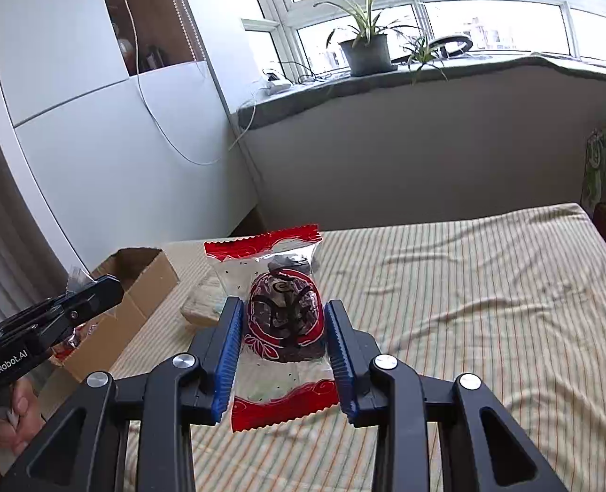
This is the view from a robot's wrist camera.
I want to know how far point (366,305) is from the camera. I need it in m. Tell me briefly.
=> I'd say 0.309 m.
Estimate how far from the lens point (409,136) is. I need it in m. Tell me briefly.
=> About 0.678 m.
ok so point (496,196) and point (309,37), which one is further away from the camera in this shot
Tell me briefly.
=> Point (309,37).
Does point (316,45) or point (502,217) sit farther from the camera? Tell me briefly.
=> Point (316,45) is further away.
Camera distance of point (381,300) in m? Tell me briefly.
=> That's 0.308 m.
